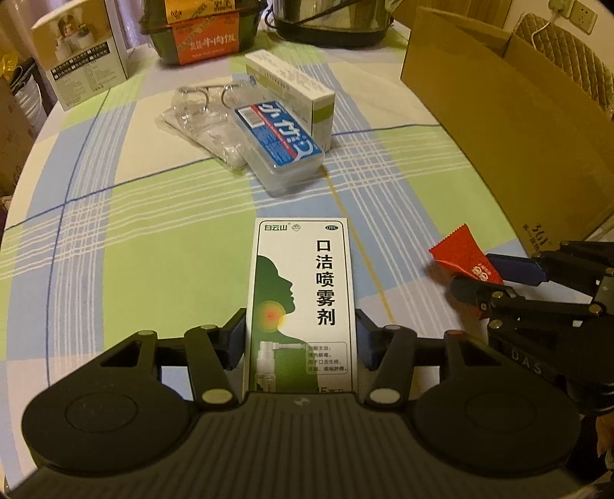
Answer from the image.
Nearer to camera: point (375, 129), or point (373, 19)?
Point (375, 129) is closer.
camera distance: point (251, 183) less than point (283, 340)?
no
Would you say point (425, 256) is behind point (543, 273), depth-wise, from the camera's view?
yes
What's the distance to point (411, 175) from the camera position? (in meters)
I'd estimate 0.263m.
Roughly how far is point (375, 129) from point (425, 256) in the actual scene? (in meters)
Straight line: 0.160m.
